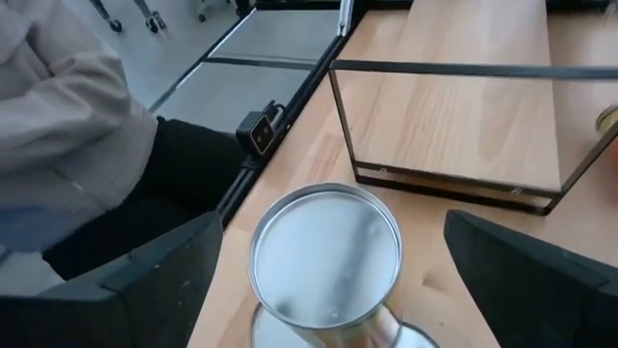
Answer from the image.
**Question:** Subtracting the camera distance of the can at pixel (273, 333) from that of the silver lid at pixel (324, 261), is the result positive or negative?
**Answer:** Negative

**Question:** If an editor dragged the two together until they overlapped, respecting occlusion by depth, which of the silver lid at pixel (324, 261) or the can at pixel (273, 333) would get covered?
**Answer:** The can

